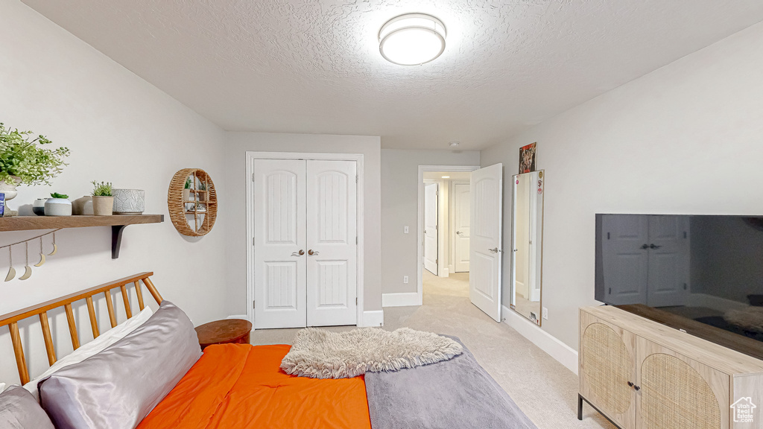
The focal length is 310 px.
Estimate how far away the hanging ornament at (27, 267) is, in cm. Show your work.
Edge pixels: (28, 241), (21, 280)
True size ~ 16.2 cm
Size in the image = sqrt((28 - 21)**2 + (280 - 241)**2) = 40 px
Depth = focal length * true size / size in the image = 310 * 16.2 / 40 = 125.5 cm
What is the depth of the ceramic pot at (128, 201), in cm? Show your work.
Edge pixels: (113, 201), (144, 201)
True size ~ 17.6 cm
Size in the image = 144 - 113 = 31 px
Depth = focal length * true size / size in the image = 310 * 17.6 / 31 = 176.0 cm
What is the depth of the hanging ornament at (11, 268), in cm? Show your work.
Edge pixels: (11, 246), (6, 281)
True size ~ 14.6 cm
Size in the image = sqrt((11 - 6)**2 + (281 - 246)**2) = 35 px
Depth = focal length * true size / size in the image = 310 * 14.6 / 35 = 129.3 cm
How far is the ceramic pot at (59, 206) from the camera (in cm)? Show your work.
Edge pixels: (44, 206), (71, 206)
True size ~ 11.9 cm
Size in the image = 71 - 44 = 27 px
Depth = focal length * true size / size in the image = 310 * 11.9 / 27 = 136.6 cm
